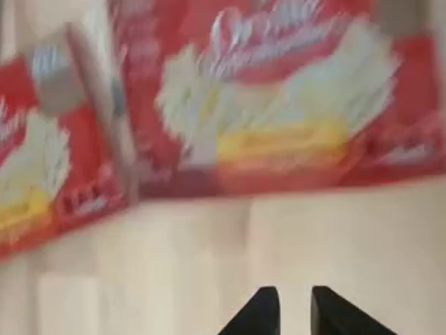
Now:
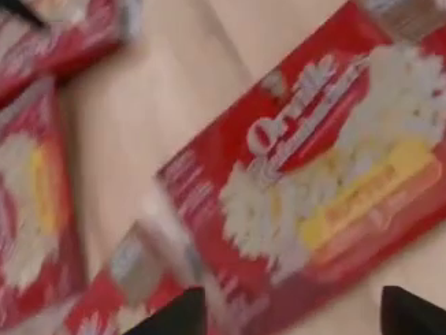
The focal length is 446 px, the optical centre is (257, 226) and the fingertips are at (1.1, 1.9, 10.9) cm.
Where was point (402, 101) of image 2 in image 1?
[350, 83]
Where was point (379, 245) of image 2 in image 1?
[272, 182]
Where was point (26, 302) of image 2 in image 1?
out of view
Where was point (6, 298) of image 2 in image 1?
out of view
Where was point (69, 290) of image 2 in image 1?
out of view
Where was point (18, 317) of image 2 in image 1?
out of view
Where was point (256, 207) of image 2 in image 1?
[193, 93]
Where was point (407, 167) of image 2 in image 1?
[322, 138]
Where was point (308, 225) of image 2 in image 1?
[228, 136]
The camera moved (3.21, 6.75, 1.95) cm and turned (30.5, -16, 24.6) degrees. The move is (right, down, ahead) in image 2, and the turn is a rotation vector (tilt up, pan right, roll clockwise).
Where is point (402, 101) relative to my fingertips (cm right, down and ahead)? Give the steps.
Same point in image 1: (350, 83)
Lens distortion: small
Corrected for the turn = (350, 83) rotated by (-30.5, 16, -24.6) degrees = (461, 264)
Shift in y = 264 − 101 = 163 px
Pixels from centre = 264 − 226 = 38 px
Depth = (focal length × move down − pixels from centre × move ahead) / shift = (446 × 6.75 − 38 × 1.95) / 163 = (3010.5 − 74.1) / 163 = 2936.4 / 163 = 18.0 cm
Right of the camera = (x − centre x) × depth / focal length = (402 − 257) × 18.0 / 446 = 5.9 cm
Down from the camera = (y − centre y) × depth / focal length = (101 − 226) × 18.0 / 446 = -5.0 cm
From the fingertips = (right, down, depth) − fingertips = (5.9, -5.0, 18.0) − (1.1, 1.9, 10.9) = (4.8, -6.9, 7.1) cm
If I closed now, would that point be between the fingertips? no
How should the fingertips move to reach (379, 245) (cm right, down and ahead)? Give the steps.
Same point in image 1: (272, 182)
Lens distortion: small
Corrected for the turn = (272, 182) rotated by (-30.5, 16, -24.6) degrees = (441, 397)
Shift in y = 397 − 245 = 152 px
Pixels from centre = 397 − 226 = 171 px
Depth = (focal length × move down − pixels from centre × move ahead) / shift = (446 × 6.75 − 171 × 1.95) / 152 = (3010.5 − 333.45) / 152 = 2677.05 / 152 = 17.6 cm
Right of the camera = (x − centre x) × depth / focal length = (379 − 257) × 17.6 / 446 = 4.8 cm
Down from the camera = (y − centre y) × depth / focal length = (245 − 226) × 17.6 / 446 = 0.7 cm
From the fingertips = (right, down, depth) − fingertips = (4.8, 0.7, 17.6) − (1.1, 1.9, 10.9) = (3.7, -1.2, 6.7) cm
If I closed now, would that point be between the fingertips? no
